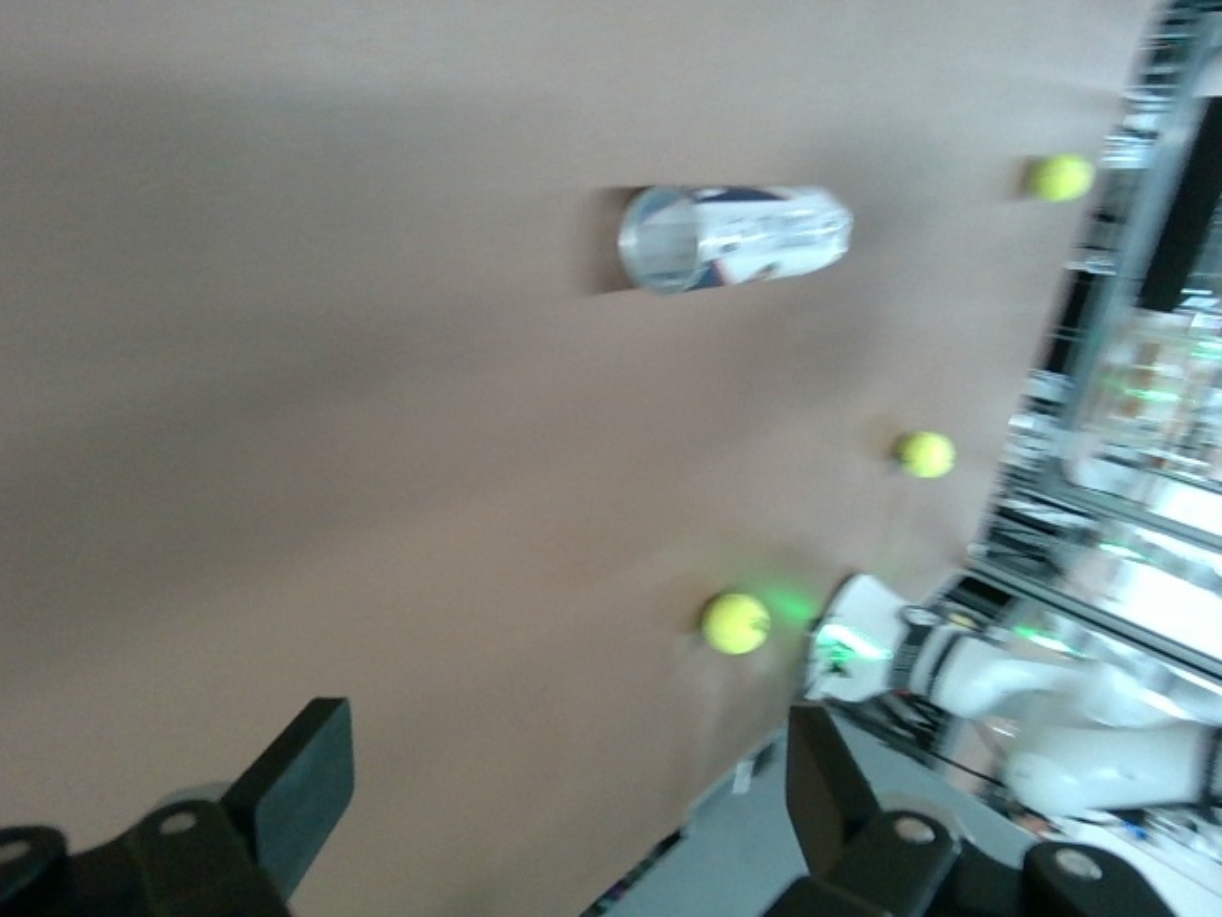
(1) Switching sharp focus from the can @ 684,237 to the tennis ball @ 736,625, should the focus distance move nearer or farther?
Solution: farther
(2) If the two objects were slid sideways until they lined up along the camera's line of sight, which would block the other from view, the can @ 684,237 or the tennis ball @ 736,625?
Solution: the can
